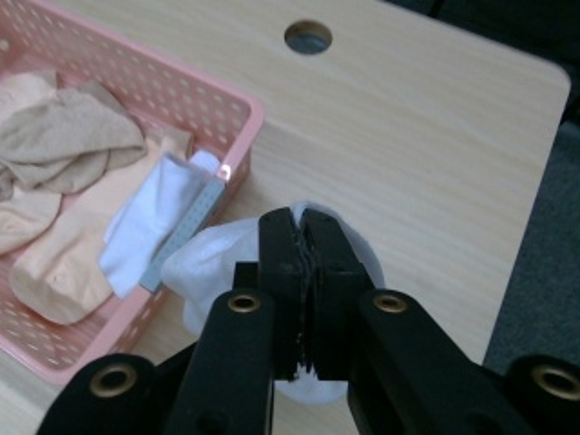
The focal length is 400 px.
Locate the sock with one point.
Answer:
(223,260)

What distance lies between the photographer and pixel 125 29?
0.397 m

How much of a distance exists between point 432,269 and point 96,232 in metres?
0.268

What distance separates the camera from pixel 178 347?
0.927ft

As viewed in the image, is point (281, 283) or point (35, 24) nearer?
point (281, 283)

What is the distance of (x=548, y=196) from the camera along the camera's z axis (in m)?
1.117

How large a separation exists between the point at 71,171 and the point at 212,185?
6.07 inches

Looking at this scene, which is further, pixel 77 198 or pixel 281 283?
pixel 77 198

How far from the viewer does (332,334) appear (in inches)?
3.14

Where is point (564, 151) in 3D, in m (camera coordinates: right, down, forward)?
(0.776, -0.188, 1.172)

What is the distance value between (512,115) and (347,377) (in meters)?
0.377

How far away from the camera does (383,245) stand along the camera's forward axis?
32.3 centimetres

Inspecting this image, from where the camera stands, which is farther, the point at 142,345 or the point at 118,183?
the point at 118,183

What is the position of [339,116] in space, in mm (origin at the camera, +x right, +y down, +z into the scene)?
(45, -93, 368)

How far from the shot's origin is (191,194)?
0.245 metres

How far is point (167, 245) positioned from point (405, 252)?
7.45 inches

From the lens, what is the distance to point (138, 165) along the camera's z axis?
0.329 metres

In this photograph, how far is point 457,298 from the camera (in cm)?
31.0
